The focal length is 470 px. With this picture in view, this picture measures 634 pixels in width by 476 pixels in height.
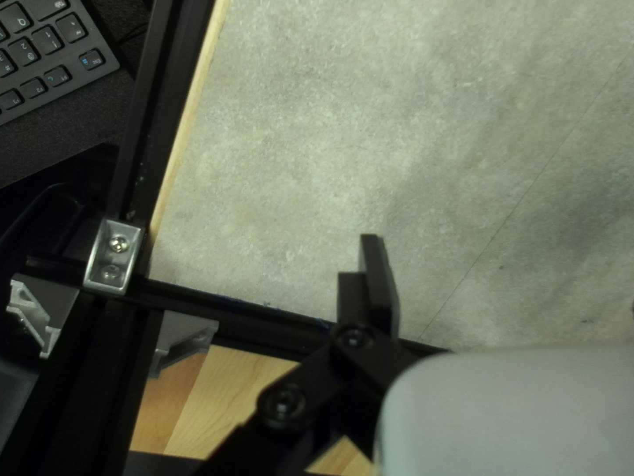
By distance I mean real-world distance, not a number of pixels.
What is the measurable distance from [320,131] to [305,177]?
0.078 ft

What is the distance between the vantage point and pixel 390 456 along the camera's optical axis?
7.0cm

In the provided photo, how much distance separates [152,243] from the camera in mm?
237

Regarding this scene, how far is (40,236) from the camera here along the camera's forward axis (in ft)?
0.999

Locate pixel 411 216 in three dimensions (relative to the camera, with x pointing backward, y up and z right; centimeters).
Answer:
(-24.7, 1.1, 5.0)

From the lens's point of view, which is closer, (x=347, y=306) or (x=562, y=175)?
(x=347, y=306)

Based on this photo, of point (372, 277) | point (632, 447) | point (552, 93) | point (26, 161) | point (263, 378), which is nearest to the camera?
point (632, 447)

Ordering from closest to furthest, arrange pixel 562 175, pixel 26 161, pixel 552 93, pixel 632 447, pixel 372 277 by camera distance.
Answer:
pixel 632 447 < pixel 372 277 < pixel 552 93 < pixel 562 175 < pixel 26 161

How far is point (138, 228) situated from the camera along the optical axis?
0.230 meters

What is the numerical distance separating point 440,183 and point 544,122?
5.6cm

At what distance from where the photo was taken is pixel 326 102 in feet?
0.681

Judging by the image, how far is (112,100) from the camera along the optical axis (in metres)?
0.361

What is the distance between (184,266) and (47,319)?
0.066 meters

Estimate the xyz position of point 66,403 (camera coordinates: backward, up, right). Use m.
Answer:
(-0.179, -0.063, -0.095)

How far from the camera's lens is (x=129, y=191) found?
22.4cm

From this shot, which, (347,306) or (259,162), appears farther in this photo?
(259,162)

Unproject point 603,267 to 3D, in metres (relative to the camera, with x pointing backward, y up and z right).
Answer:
(-0.284, -0.018, 0.173)

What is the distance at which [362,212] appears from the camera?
24.2 cm

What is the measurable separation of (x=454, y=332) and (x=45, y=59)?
1.095 feet

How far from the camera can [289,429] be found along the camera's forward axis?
0.092 m

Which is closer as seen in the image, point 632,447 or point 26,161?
point 632,447

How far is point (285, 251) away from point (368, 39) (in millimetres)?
111

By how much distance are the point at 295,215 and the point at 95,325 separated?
0.106 metres
